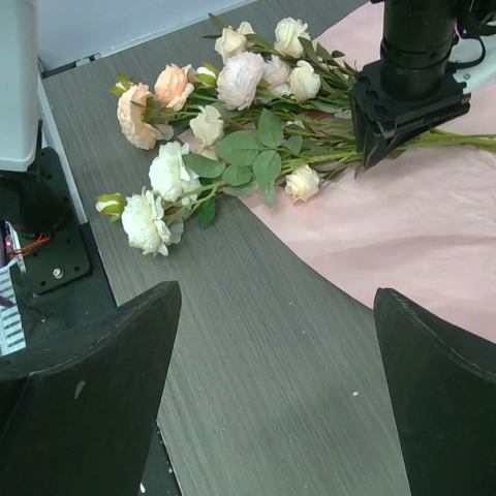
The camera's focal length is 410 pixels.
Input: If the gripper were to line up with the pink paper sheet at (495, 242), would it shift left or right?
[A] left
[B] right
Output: B
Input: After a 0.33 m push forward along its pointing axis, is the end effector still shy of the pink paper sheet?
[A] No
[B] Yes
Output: A
